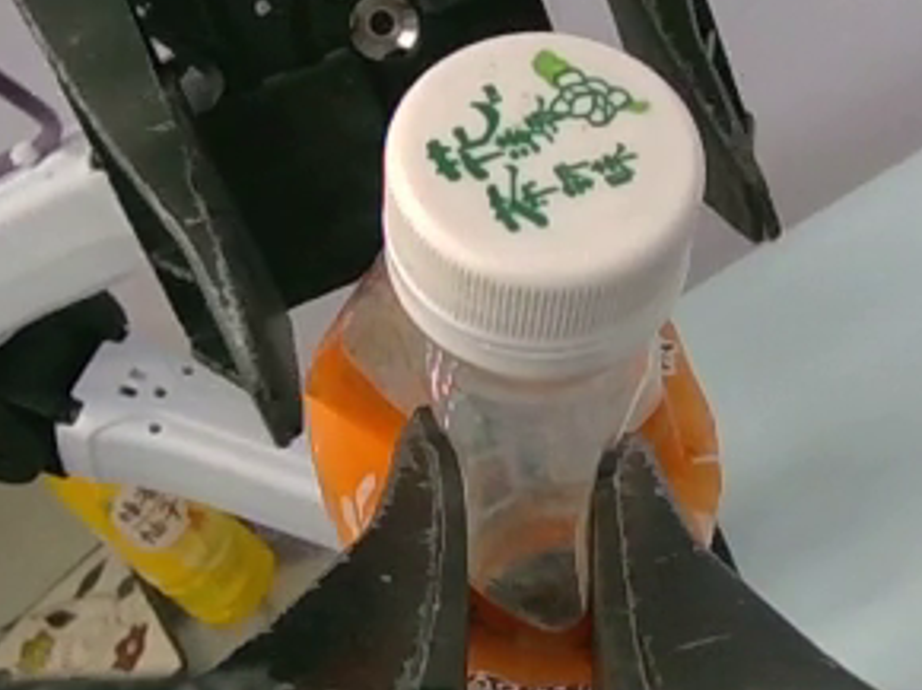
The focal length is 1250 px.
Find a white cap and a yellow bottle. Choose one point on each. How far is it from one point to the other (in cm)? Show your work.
White cap: at (545, 157), depth ≈ 10.9 cm
Yellow bottle: at (198, 554), depth ≈ 83.0 cm
Difference in the image plane ≈ 29.7 cm
Depth difference = 83.0 − 10.9 = 72.1 cm
Straight-line distance = √(difference in the image plane² + depth difference²) = √(29.7² + 72.1²) = 78.0 cm
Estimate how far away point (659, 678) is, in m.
0.076
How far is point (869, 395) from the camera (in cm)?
70.6
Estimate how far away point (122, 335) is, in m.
0.606
